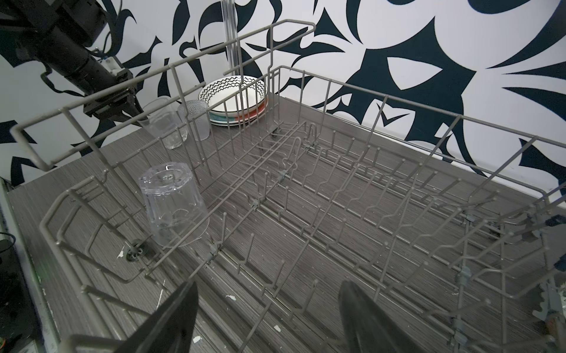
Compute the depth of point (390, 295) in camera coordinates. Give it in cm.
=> 28.6 centimetres
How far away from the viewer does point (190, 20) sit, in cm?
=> 61.7 centimetres
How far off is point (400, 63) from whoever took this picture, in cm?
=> 47.6 centimetres
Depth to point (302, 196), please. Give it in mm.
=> 407 millimetres
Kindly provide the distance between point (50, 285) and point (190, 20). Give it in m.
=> 0.695 metres
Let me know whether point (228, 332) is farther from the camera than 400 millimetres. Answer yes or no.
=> No
